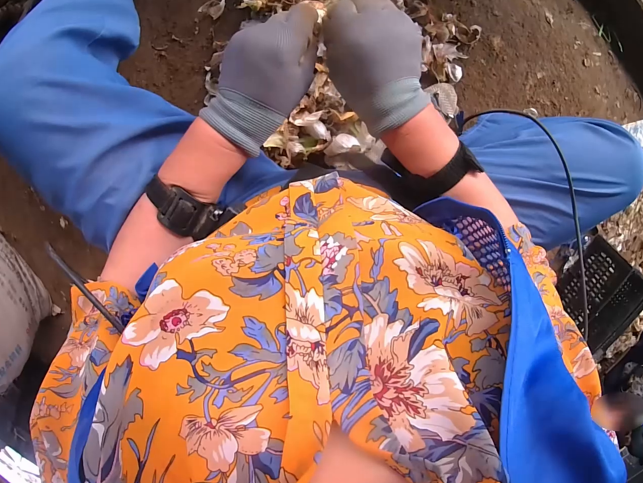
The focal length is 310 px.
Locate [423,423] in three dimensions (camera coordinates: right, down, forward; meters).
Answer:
(0.044, 0.086, 0.122)

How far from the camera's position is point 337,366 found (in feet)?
0.490

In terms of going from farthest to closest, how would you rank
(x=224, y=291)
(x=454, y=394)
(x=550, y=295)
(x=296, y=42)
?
(x=550, y=295)
(x=296, y=42)
(x=224, y=291)
(x=454, y=394)

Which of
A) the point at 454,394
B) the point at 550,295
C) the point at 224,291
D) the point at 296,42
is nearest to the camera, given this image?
the point at 454,394

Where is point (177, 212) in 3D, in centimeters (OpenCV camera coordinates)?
(-12.5, -2.1, 24.7)

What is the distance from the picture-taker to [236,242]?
0.600 ft

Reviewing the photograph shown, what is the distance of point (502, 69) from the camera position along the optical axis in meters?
0.513

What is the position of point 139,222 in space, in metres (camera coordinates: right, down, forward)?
(-0.166, -0.013, 0.247)

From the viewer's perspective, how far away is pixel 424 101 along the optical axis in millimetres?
250

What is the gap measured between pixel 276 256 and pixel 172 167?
15.3 cm

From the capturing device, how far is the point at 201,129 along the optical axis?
241 mm

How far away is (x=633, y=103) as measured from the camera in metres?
0.560

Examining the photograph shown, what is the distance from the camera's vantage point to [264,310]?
0.158 meters

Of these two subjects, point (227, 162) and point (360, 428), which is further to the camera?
point (227, 162)

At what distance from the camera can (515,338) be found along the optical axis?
0.123m

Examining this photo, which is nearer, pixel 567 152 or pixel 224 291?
pixel 224 291

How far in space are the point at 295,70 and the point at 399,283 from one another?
6.94 inches

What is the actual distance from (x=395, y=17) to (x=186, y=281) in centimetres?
25.7

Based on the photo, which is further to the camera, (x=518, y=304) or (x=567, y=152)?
(x=567, y=152)

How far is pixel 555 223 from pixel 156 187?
43.3 centimetres

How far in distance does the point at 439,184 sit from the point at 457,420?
21.3 cm

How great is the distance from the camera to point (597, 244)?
2.578ft

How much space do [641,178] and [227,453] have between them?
1.631 ft
